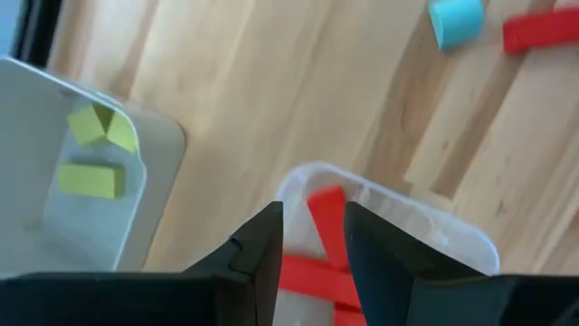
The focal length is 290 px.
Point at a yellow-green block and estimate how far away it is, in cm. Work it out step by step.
Location: (85, 180)
Edge pixels: (89, 196), (92, 165)
Size in pixels = sqrt((92 - 89)^2 + (196 - 165)^2) = 31 px
Real size: about 3.1 cm
Depth = focal length * real size / size in pixels = 290 * 3.1 / 31 = 29.0 cm
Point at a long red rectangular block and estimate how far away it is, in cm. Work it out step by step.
Location: (310, 277)
Edge pixels: (317, 297), (326, 262)
Size in pixels = sqrt((326 - 317)^2 + (297 - 262)^2) = 36 px
Real size: about 3.1 cm
Depth = focal length * real size / size in pixels = 290 * 3.1 / 36 = 25.0 cm
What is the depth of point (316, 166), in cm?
25.8
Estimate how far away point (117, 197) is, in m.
0.279
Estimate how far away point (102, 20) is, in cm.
27.6
